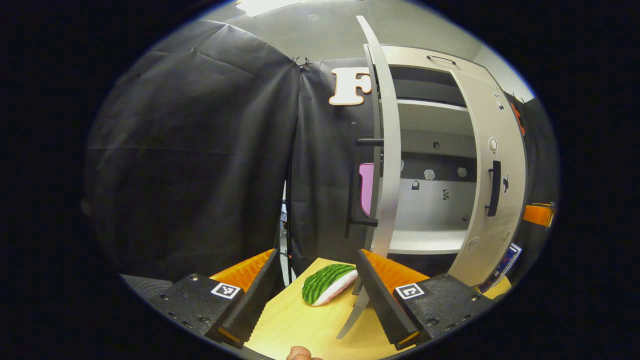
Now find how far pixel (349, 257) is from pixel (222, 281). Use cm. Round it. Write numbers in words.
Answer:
seventy-seven centimetres
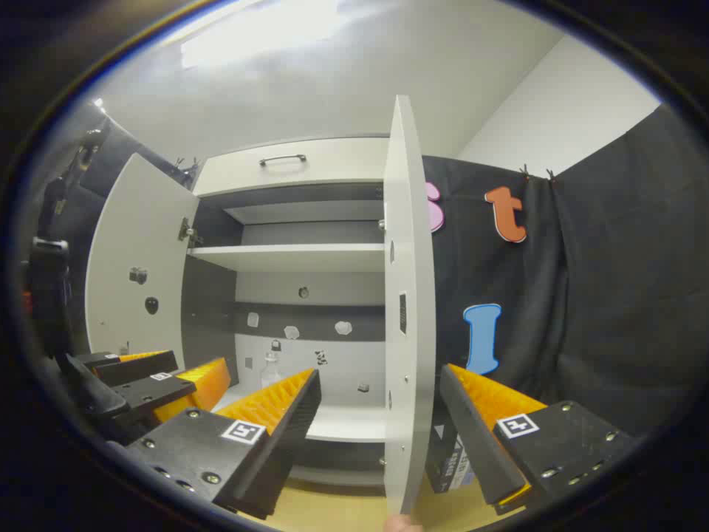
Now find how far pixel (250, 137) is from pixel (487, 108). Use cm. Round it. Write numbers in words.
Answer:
one hundred ninety-seven centimetres
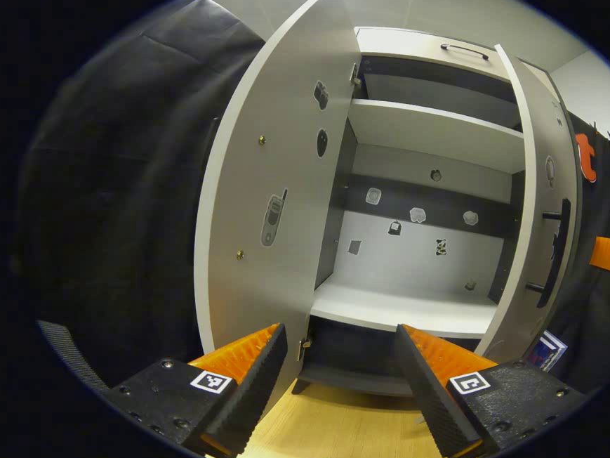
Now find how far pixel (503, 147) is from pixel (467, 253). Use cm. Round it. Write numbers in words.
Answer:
thirty-three centimetres
